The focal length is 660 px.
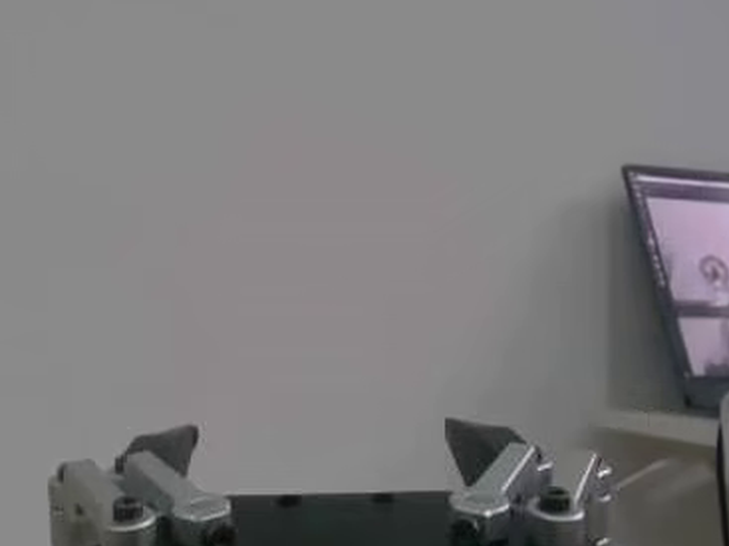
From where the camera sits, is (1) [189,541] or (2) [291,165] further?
(2) [291,165]

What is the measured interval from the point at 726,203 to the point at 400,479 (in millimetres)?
441

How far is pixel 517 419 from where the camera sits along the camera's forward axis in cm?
65.9

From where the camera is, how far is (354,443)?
0.610 m

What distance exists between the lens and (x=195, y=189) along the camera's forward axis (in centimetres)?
58.7

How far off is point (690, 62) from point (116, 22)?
60.7 centimetres

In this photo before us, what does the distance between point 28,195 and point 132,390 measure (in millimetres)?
192

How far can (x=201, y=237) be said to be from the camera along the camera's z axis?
0.585m

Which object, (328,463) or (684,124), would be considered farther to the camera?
(684,124)

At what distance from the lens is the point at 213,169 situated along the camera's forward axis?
0.593m

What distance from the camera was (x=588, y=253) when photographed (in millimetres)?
699

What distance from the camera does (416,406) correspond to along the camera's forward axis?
24.83 inches

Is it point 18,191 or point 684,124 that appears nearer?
point 18,191

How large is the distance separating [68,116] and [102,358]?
8.50 inches

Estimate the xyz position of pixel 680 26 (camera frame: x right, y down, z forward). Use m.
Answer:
(0.344, -0.270, 0.756)

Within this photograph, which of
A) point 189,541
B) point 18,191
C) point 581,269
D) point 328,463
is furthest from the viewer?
point 581,269

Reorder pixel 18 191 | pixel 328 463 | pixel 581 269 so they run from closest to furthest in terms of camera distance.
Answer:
pixel 18 191 < pixel 328 463 < pixel 581 269

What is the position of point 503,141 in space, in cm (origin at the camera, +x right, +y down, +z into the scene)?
(13.8, -13.2, 68.1)

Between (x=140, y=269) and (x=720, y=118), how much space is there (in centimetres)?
64.4

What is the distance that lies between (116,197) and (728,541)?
1.796 ft

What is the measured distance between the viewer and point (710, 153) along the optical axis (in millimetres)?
754

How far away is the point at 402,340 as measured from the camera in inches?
24.89

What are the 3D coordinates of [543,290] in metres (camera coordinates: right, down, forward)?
(0.179, 0.019, 0.679)
